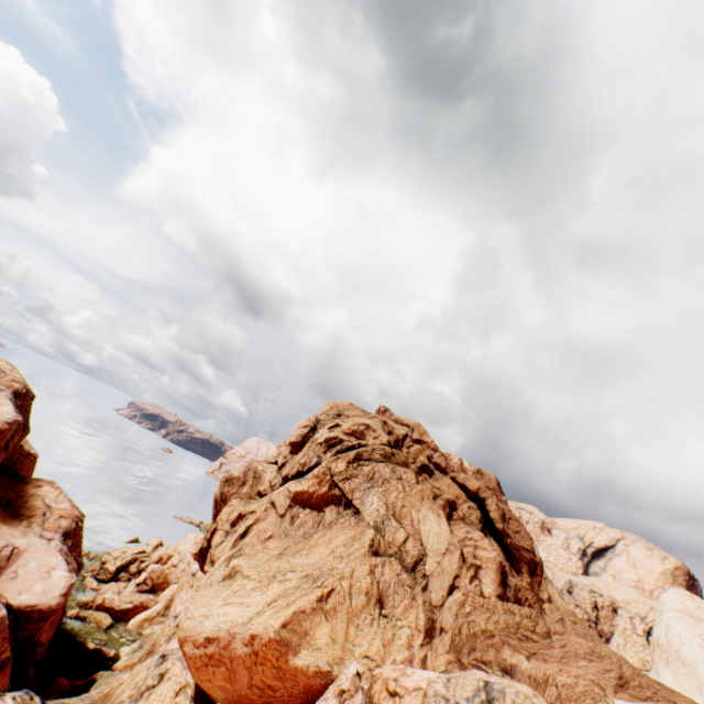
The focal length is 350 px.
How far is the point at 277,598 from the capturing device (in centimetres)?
2488

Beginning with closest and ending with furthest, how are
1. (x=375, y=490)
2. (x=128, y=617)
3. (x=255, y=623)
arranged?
(x=255, y=623) < (x=375, y=490) < (x=128, y=617)

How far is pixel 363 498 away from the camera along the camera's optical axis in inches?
1257

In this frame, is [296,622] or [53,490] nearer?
[296,622]

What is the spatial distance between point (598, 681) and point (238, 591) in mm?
22653

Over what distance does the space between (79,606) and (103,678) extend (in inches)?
907

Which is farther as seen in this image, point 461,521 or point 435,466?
point 435,466

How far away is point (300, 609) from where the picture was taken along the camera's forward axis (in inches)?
936

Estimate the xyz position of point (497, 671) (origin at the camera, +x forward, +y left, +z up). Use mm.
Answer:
(22109, -9155, -20071)

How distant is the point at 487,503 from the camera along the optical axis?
38.6 metres

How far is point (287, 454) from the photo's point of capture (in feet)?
123

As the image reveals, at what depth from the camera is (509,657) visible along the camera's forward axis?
22203 millimetres

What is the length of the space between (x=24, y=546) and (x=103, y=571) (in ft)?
105

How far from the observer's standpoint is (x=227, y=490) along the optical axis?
4894cm

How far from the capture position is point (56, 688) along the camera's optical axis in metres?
27.6

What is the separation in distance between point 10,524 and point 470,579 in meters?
39.1

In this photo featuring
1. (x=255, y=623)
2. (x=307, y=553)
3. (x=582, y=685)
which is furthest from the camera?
(x=307, y=553)

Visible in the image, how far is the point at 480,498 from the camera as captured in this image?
127ft

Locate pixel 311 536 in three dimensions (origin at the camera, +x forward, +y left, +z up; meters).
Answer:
(30.20, 3.45, -15.81)

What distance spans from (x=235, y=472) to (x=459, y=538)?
3104 cm

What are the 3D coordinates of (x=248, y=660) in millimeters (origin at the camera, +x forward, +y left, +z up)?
(22531, 6654, -19750)

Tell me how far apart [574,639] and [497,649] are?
5387mm

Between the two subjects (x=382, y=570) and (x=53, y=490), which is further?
(x=53, y=490)
